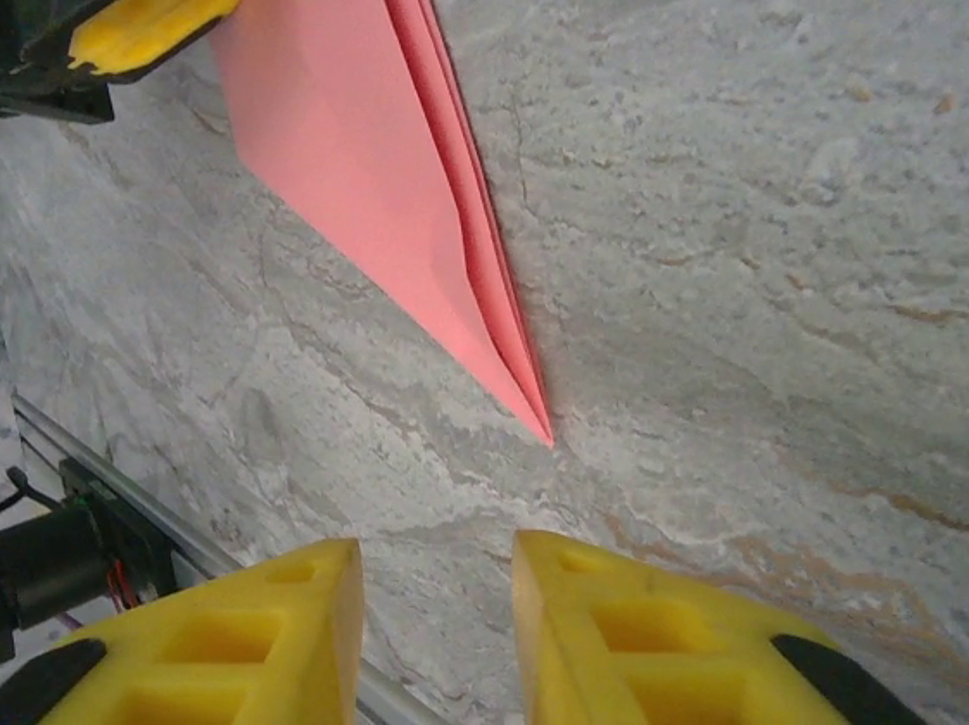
If the gripper moves 0.04 m in the direction it points, is it still short of the paper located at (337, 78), or not? True or false?
Answer:
true
Lining up with the paper — what's the left/right and up/down move for the gripper? Answer in a sentence.
Answer:
The offset is 0.023 m left and 0.053 m up.
